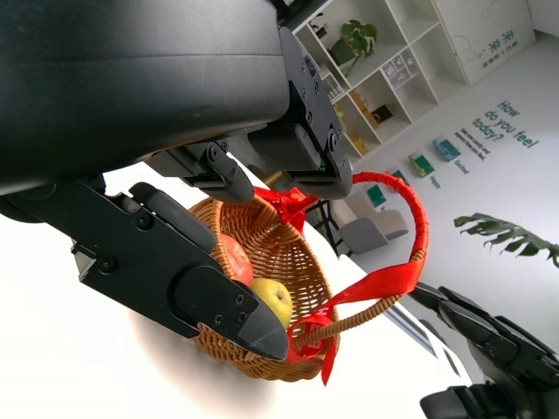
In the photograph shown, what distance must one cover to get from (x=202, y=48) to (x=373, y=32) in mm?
3877

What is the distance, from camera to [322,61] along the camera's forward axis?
355.2 centimetres

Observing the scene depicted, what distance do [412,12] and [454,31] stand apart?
436mm

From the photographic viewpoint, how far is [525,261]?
7.680ft

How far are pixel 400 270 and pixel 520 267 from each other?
8.725 ft

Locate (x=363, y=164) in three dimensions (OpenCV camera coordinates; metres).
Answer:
(0.936, -0.503, 3.896)

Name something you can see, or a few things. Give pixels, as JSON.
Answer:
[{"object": "basket", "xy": [273, 367]}]

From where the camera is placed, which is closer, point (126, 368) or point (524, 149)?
point (126, 368)

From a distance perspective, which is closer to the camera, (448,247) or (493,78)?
(448,247)

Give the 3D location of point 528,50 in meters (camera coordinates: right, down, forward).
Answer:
(2.413, -1.540, 3.329)

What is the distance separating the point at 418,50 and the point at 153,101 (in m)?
4.031

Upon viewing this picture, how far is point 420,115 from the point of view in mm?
3741

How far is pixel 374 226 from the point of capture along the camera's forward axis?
286.4 centimetres

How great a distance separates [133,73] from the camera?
6.0cm

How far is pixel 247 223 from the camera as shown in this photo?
0.372m

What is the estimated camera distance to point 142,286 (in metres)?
0.090

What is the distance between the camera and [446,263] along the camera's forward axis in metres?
2.683

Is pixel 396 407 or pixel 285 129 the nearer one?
pixel 285 129
